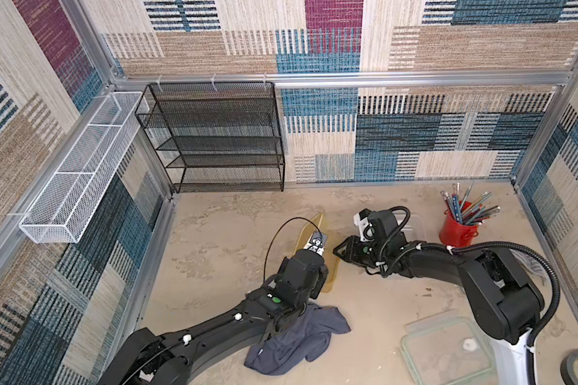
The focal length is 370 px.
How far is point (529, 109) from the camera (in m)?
1.068
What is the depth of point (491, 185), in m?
1.257
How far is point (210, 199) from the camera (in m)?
1.205
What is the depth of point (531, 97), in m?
1.031
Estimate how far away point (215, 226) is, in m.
1.140
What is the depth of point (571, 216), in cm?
101.4
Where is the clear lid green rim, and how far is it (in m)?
(441, 351), 0.879 m
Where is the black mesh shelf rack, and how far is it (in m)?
(209, 136), 1.117 m
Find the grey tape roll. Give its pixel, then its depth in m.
(569, 360), 0.837 m
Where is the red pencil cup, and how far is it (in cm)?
(455, 233), 103.6 cm
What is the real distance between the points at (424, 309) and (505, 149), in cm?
60.3
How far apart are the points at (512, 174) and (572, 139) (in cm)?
27.1
